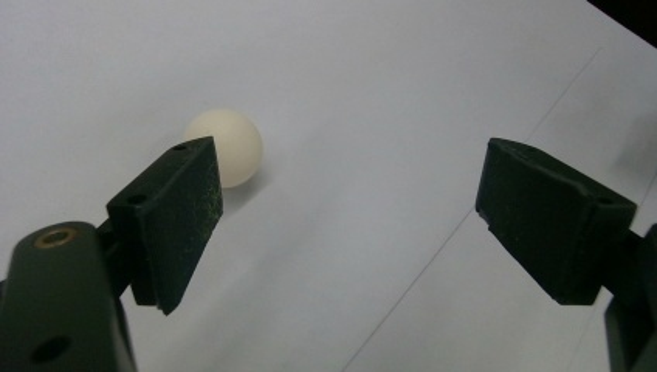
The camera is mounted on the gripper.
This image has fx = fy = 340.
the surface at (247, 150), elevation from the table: 30 millimetres.
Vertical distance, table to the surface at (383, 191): 0 millimetres.
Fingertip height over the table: 84 millimetres.
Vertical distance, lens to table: 176 millimetres.
